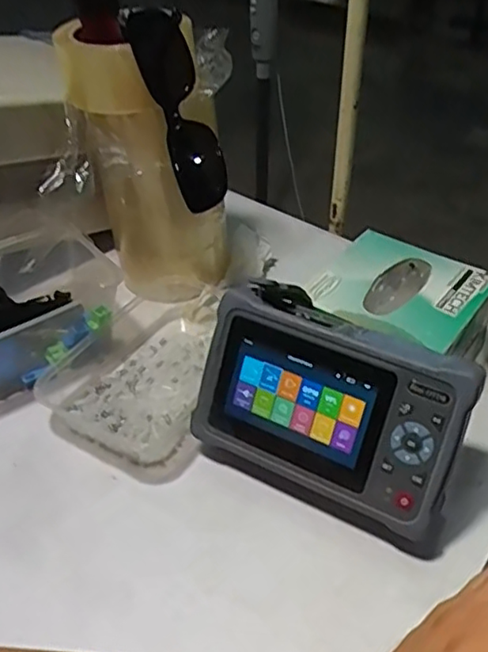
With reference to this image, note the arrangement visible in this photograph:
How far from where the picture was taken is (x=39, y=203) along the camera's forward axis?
532 mm

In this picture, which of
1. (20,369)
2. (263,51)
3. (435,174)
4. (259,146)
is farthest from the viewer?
(435,174)

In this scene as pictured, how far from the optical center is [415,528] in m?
0.37

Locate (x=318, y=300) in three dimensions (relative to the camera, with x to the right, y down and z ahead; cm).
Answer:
(5.5, -1.9, 46.0)

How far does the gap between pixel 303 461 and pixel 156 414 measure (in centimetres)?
12.6

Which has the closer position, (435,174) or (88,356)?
(88,356)

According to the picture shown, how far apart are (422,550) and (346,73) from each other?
1.439ft

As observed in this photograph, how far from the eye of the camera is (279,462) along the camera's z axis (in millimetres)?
407

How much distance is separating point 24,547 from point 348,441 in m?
0.21

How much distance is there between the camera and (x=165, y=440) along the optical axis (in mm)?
435

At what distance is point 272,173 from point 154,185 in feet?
4.51

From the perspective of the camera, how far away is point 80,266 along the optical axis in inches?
24.25

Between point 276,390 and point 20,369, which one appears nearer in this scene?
point 276,390

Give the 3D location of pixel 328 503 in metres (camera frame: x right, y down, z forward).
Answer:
(0.053, 0.112, 0.394)

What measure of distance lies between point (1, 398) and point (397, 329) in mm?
305

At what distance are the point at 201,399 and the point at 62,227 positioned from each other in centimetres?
21.6

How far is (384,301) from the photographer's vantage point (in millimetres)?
455

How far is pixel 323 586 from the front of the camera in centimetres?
38.1

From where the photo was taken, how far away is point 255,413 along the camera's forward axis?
408 millimetres

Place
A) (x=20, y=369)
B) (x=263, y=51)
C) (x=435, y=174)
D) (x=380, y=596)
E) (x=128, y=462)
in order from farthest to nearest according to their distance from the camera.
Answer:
(x=435, y=174), (x=263, y=51), (x=20, y=369), (x=128, y=462), (x=380, y=596)

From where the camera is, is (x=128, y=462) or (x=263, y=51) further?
(x=263, y=51)

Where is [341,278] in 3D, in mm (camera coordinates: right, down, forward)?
(75, -37, 478)

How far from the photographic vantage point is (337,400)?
1.256ft
